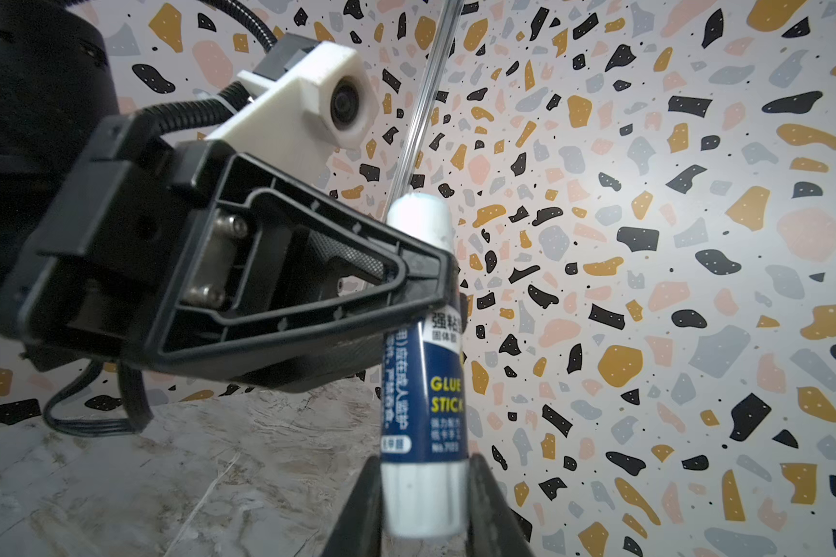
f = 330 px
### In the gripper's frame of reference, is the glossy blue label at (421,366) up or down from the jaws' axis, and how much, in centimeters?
Move 3.0 cm up.

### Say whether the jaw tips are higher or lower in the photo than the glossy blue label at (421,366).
The jaw tips are lower in the photo.

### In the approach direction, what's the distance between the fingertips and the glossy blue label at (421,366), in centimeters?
0.8 cm forward.

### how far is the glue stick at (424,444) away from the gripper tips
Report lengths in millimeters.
Distance is 19 mm.

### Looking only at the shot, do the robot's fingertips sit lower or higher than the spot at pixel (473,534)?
In the shot, the robot's fingertips appear higher than the spot at pixel (473,534).

